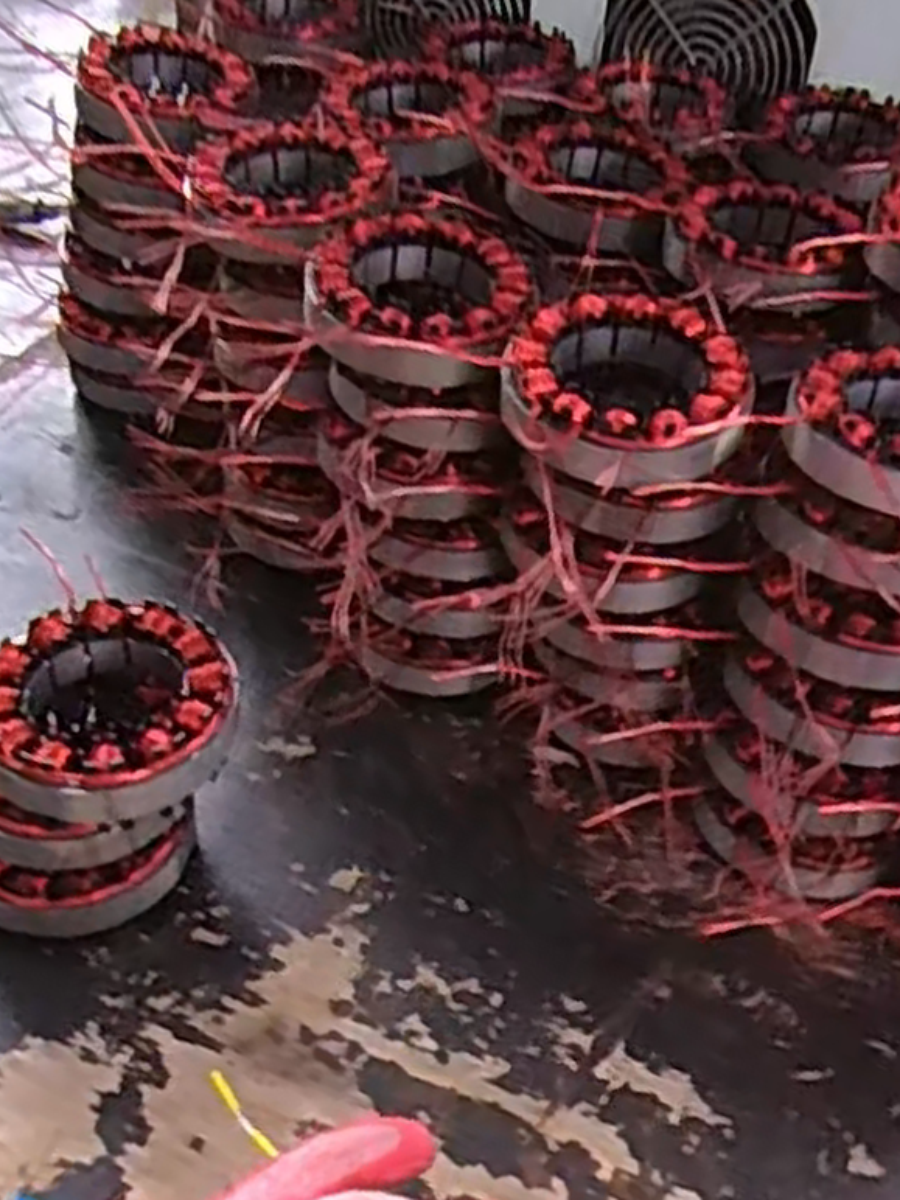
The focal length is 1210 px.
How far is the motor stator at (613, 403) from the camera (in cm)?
43.4
